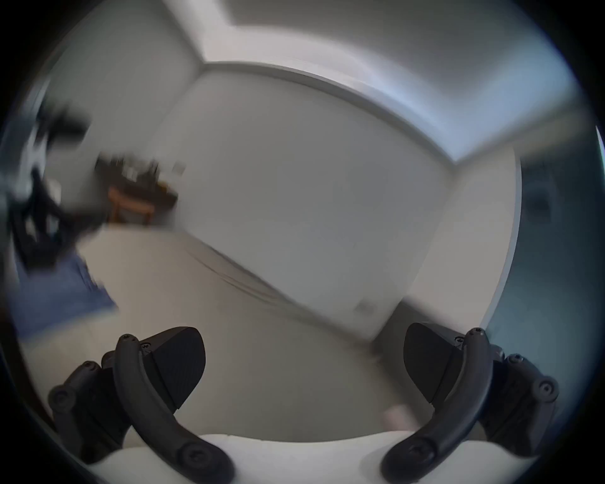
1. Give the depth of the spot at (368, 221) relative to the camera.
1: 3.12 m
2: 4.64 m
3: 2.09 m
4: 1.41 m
4
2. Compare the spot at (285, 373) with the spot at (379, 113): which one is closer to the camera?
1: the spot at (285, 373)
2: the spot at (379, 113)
1
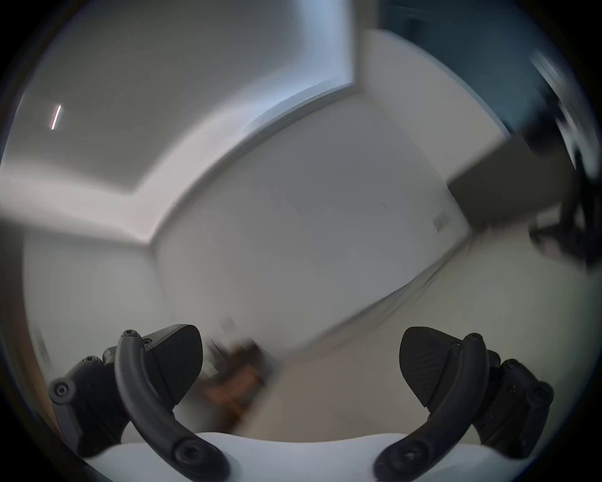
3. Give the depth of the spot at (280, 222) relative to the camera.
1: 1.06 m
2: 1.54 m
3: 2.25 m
2
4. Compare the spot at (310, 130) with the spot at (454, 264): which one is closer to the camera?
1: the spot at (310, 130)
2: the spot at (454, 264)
2
